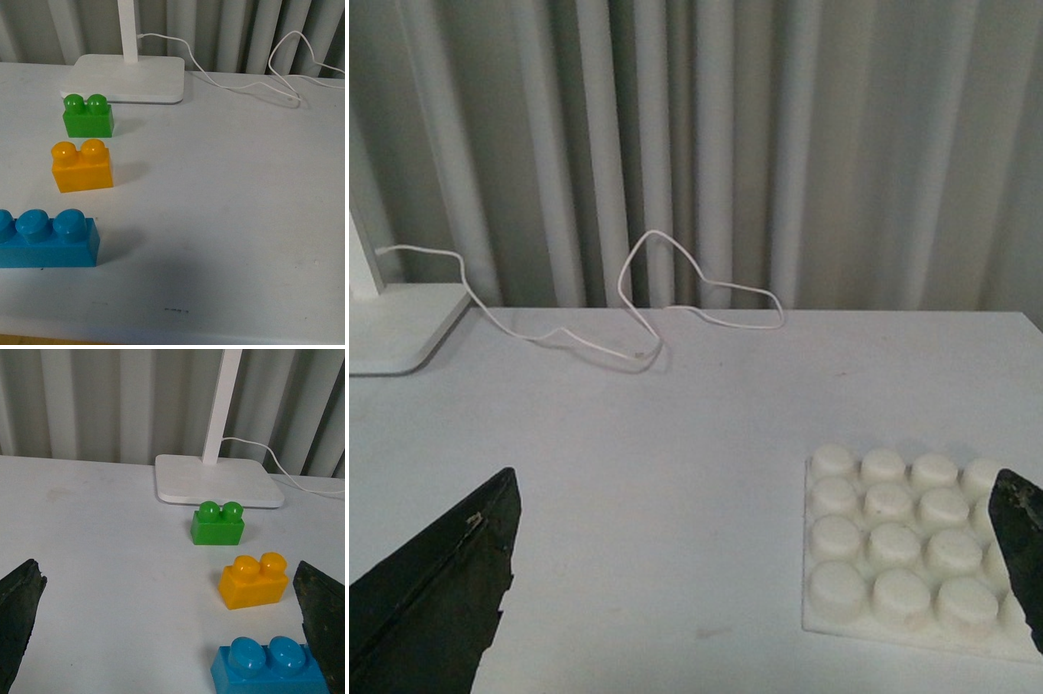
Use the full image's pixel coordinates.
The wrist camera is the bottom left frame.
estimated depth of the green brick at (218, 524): 0.405 m
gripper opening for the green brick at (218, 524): 0.070 m
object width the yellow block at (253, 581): 0.072 m
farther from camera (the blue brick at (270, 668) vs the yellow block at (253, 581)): The yellow block
